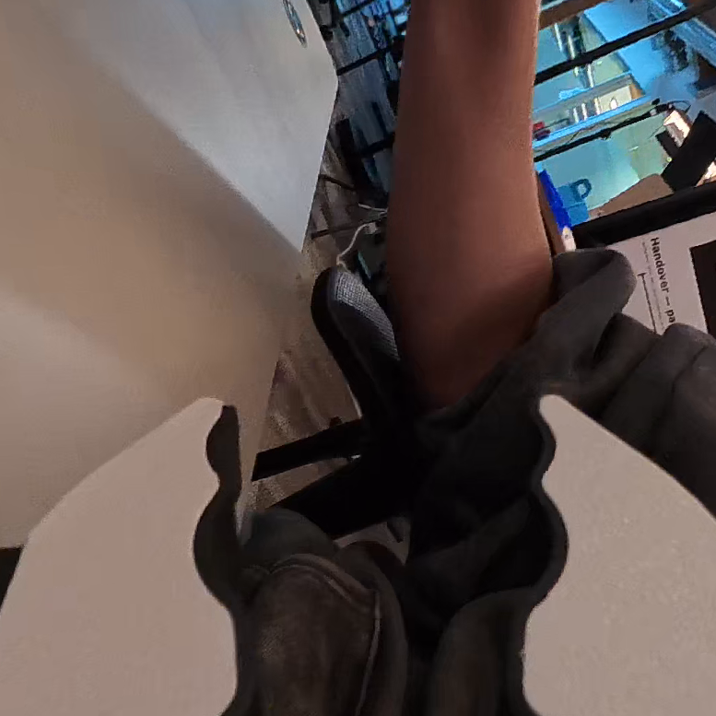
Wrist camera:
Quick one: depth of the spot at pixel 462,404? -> Approx. 17in
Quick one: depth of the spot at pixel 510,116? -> Approx. 14in
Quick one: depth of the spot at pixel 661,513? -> Approx. 4in
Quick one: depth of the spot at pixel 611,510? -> Approx. 4in
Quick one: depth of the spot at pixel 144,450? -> Approx. 4in
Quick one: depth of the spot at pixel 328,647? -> Approx. 13in
